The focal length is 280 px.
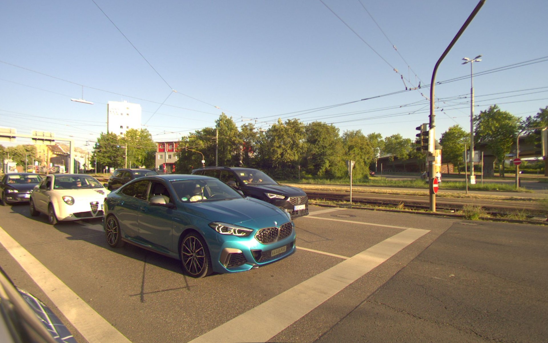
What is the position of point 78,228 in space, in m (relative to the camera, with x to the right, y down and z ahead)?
(-5.08, 1.51, 7.59)

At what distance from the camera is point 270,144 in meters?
59.7

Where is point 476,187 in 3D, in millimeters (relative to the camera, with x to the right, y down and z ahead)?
(19552, 1531, 26892)

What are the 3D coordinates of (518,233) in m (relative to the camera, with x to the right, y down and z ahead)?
(5.97, 1.48, 6.84)

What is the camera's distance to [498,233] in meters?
6.87

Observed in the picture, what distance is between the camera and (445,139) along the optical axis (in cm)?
7684

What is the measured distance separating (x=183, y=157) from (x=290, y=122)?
36024 mm

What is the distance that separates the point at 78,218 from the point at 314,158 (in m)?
46.3

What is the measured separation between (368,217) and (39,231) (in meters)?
9.36

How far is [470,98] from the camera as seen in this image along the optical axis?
32528 millimetres

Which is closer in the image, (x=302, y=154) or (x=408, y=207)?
(x=408, y=207)

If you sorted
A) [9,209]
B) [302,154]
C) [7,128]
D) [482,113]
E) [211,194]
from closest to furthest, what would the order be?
[211,194] → [9,209] → [7,128] → [302,154] → [482,113]

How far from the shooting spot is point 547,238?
6305 mm

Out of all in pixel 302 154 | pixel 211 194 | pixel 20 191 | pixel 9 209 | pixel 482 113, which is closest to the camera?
pixel 211 194

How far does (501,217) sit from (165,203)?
37.0 ft

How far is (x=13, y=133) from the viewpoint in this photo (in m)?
37.4

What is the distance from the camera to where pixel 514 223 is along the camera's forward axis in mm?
8535

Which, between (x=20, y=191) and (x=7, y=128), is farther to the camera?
(x=7, y=128)

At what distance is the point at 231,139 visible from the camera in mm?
58555

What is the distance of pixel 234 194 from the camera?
5.54 metres

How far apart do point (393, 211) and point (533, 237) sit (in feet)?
15.9

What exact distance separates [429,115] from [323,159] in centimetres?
4152
